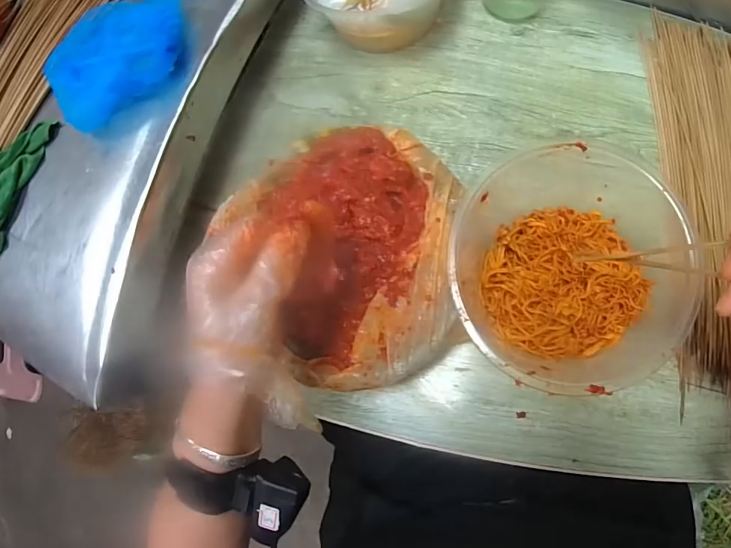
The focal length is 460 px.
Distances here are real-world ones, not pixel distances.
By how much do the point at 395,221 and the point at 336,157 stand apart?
0.247 feet

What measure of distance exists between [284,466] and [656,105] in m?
0.487

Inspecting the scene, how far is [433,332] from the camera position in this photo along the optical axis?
1.084 ft

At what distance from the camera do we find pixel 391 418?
1.272ft

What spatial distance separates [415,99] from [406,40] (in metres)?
0.069

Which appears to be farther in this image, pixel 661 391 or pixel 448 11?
pixel 448 11

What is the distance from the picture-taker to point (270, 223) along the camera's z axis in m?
0.270

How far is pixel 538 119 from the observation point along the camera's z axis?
1.368 ft

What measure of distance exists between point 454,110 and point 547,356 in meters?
0.263

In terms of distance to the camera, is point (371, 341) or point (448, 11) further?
point (448, 11)

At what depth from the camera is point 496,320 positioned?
34.5cm

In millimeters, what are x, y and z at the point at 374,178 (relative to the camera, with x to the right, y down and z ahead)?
(6, -74, 353)

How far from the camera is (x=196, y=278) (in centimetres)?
26.6

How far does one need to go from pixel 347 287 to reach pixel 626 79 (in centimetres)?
36.9

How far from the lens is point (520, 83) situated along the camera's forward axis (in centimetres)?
43.0

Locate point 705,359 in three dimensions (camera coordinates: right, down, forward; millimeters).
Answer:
(299, 85, 324)

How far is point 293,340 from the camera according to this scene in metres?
0.376

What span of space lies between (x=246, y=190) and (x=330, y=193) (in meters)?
0.080

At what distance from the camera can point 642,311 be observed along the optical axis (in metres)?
0.302

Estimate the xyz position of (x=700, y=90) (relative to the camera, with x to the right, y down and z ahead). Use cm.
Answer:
(35.7, -20.1, 36.9)

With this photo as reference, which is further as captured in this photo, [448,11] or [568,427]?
[448,11]
